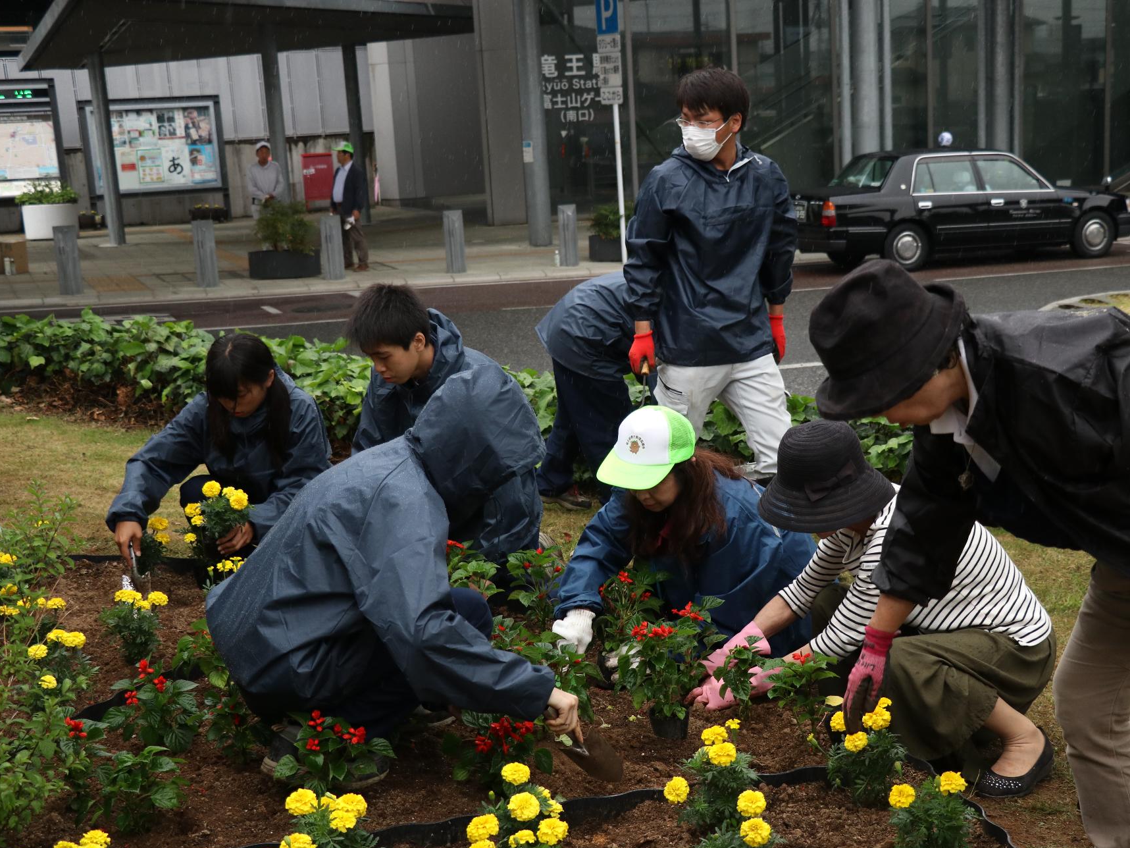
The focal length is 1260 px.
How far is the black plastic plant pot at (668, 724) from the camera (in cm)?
362.7
